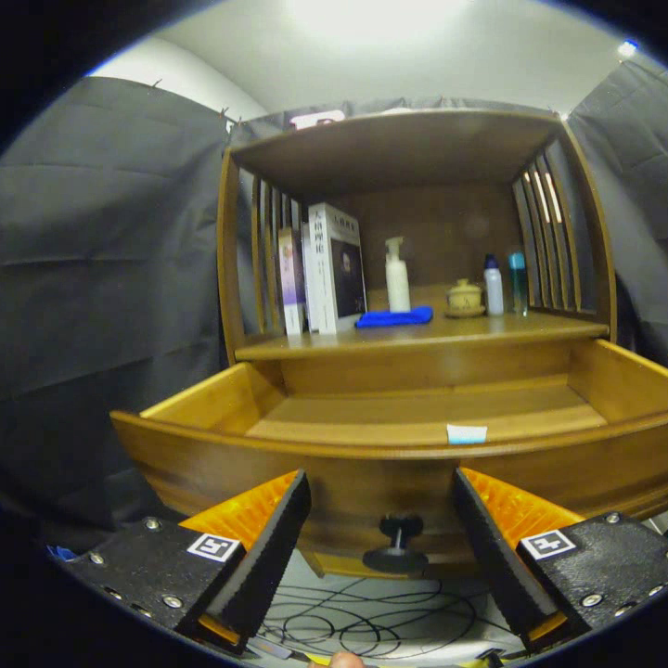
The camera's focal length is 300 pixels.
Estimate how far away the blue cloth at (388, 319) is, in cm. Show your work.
Actual size ≈ 14.8 cm
Edges: (355, 323), (432, 314)
Size in the image = sqrt((432 - 355)^2 + (323 - 314)^2) = 78 px
Distance = focal length * actual size / size in the image = 300 * 14.8 / 78 = 56.9 cm
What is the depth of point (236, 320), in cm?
41.1
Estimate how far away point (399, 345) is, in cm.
37.5
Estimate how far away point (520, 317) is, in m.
0.517
